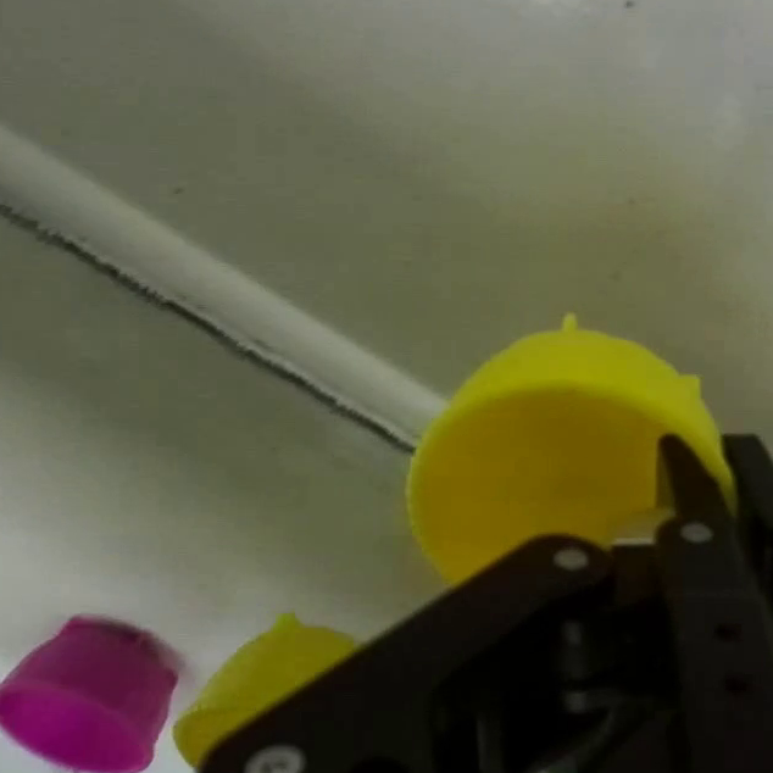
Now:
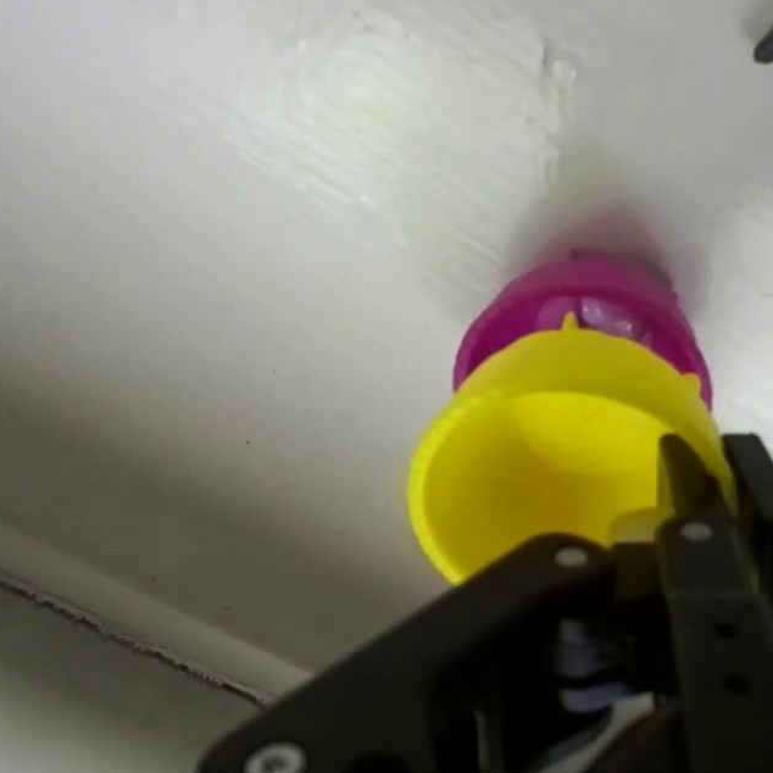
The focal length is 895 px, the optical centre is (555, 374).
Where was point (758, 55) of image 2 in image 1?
out of view
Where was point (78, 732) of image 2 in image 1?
out of view
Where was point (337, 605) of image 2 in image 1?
[346, 188]
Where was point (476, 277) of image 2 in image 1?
out of view
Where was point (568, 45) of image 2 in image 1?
out of view
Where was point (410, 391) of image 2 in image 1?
out of view
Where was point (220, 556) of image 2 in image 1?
[175, 91]
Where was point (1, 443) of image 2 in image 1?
out of view
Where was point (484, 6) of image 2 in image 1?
out of view
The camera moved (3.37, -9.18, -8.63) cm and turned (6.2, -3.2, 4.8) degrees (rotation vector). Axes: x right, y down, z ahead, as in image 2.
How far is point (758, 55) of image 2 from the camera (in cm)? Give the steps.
In image 1: out of view, so can't triangulate
Estimated depth ≈ 18.4 cm
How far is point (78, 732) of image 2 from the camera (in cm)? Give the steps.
In image 1: out of view, so can't triangulate
Estimated depth ≈ 34.6 cm
